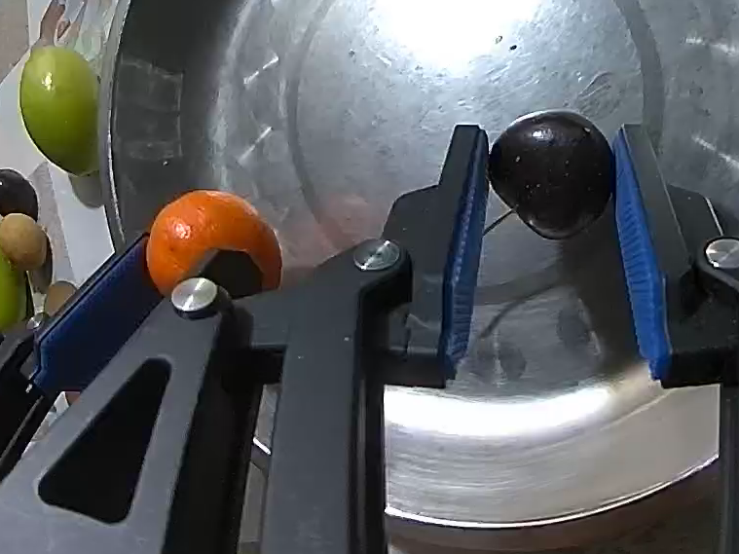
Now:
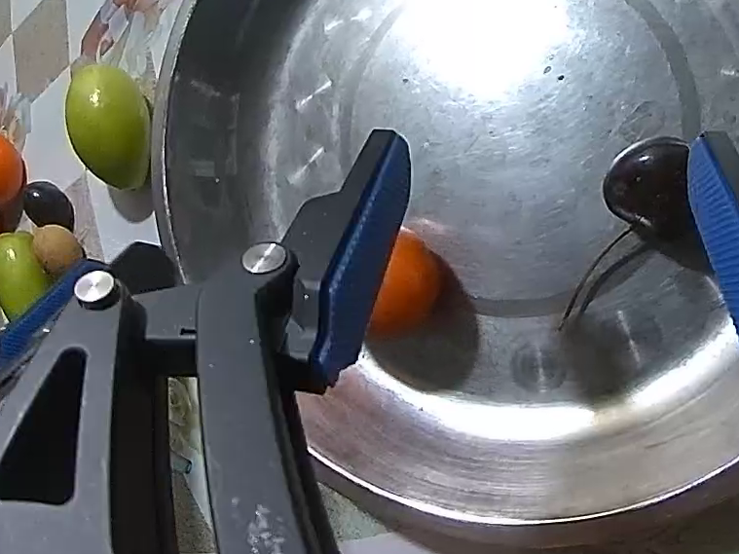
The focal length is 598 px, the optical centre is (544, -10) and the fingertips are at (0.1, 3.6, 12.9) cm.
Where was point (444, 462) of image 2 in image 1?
[398, 459]
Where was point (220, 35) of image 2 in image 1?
[165, 11]
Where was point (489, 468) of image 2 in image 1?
[445, 466]
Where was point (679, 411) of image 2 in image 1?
[644, 408]
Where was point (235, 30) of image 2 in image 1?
[181, 5]
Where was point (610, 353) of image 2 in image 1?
[571, 345]
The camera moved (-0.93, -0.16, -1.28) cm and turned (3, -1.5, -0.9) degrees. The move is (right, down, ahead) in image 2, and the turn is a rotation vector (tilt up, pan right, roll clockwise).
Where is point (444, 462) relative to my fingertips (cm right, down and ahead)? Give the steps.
Match in image 1: (398, 459)
Lens distortion: significant, but it mostly cancels in the depth
Without the rotation = (398, 459) rotated by (-3, 1.5, 0.9) degrees = (401, 506)
Parallax in y = 506 − 462 = 44 px
Pixels from centre = 506 − (-10) = 516 px
Depth = (focal length × move down − pixels from centre × move ahead) ÷ parallax = (598 × (-0.16) − 516 × (-1.28)) ÷ 44 = (-95.68 − (-660.48)) ÷ 44 = 564.8 ÷ 44 = 12.8 cm
Right of the camera ≈ -2.8 cm
Down from the camera ≈ 13.3 cm
Offset = (right, down, depth) − fingertips = (-2.8, 13.3, 12.8) − (0.1, 3.6, 12.9) = (-2.9, 9.7, -0.1) cm
Between the fingers? no
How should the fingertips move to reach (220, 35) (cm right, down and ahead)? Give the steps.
Match in image 1: (165, 11)
Lens distortion: too large to triangulate
Depth ≈ 18.9 cm
Right of the camera ≈ -11.4 cm
Down from the camera ≈ 1.6 cm
Offset = (right, down, depth) − fingertips = (-11.4, 1.6, 18.9) − (0.1, 3.6, 12.9) = (-11.5, -2.0, 6.0) cm
Between the fingers? no
